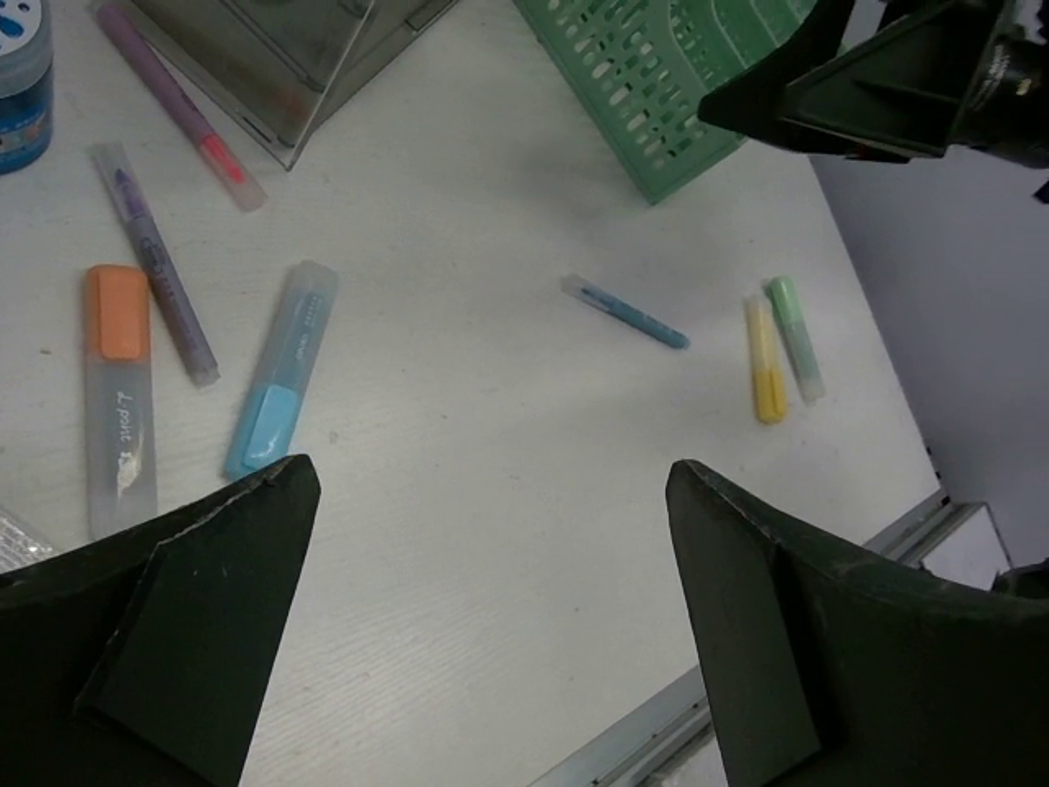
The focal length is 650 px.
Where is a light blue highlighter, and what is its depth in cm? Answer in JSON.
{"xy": [281, 392], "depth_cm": 30.1}
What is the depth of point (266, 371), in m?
0.306
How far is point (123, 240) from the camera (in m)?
0.294
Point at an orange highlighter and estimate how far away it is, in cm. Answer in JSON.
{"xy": [120, 395], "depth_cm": 26.8}
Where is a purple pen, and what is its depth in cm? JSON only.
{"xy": [156, 264], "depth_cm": 29.2}
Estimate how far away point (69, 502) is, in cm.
25.5
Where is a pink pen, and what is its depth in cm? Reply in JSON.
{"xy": [177, 107], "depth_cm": 32.0}
